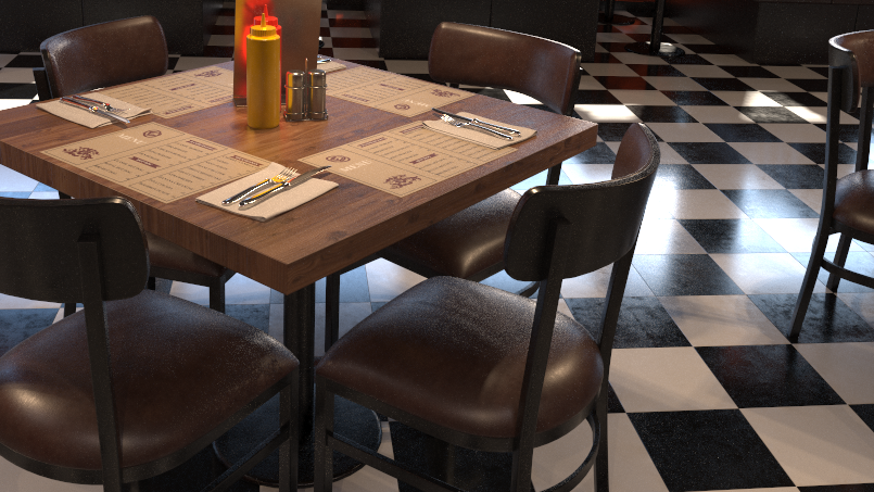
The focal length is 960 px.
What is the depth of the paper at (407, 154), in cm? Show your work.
Endpoints: (300, 159), (512, 148)
Actual size ≈ 41.5 cm
Apparent size = √((512 - 300)² + (159 - 148)²) = 212 px
Depth = focal length · actual size / apparent size = 960 · 41.5 / 212 = 187.9 cm
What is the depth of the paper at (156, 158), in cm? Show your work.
Endpoints: (44, 152), (268, 162)
Actual size ≈ 41.9 cm
Apparent size = √((268 - 44)² + (162 - 152)²) = 224 px
Depth = focal length · actual size / apparent size = 960 · 41.9 / 224 = 179.6 cm
